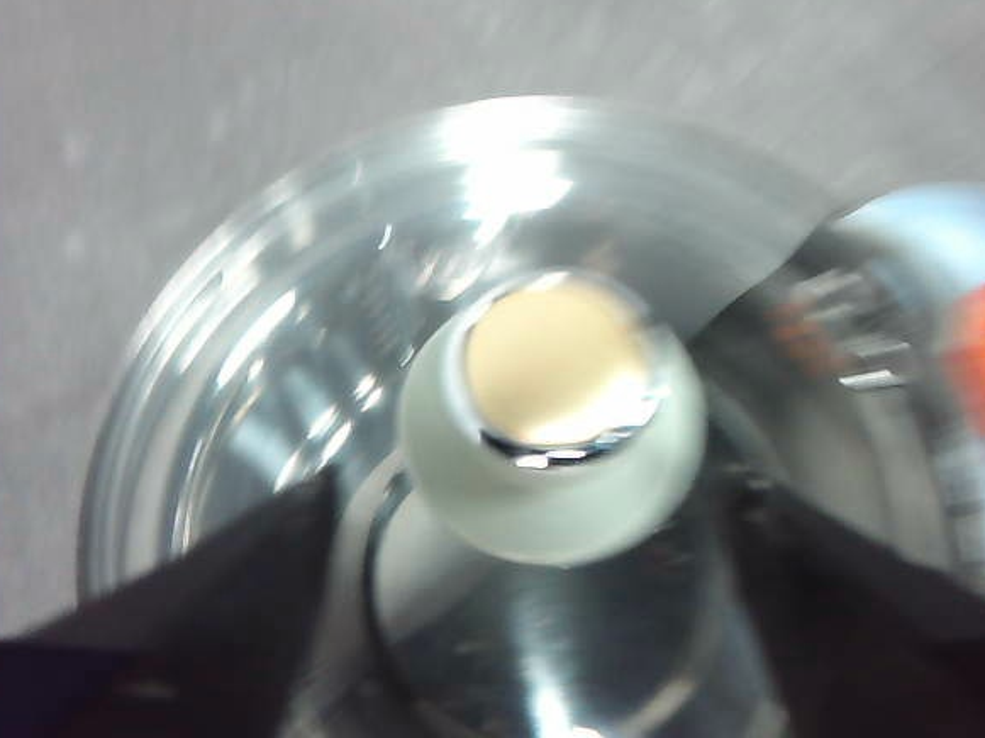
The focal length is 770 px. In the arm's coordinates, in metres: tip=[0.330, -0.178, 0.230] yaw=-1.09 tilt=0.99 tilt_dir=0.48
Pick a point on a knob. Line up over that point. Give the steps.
Knob: at (553, 416)
Where the gripper would land: (534, 723)
Gap right in the image ≈ 0.005 m
Gap up in the image ≈ 0.028 m
Image right, in the arm's axes = (cos(yaw), sin(yaw)) = (cos(-1.09), sin(-1.09)) = (0.462, -0.887)
Image up, in the arm's axes = (-sin(yaw), cos(yaw)) = (0.887, 0.462)
Move = gap right × image right + gap up × image up = 0.005 × (0.462, -0.887) + 0.028 × (0.887, 0.462) = (0.027, 0.009) m
Target = tip + move = (0.330, -0.178) + (0.027, 0.009) = (0.357, -0.169) m
Length of the move = √(0.027² + 0.009²) = 0.028 m
Lined up before the move (within 0.02 m)? 0.028 ≥ 0.02, so no
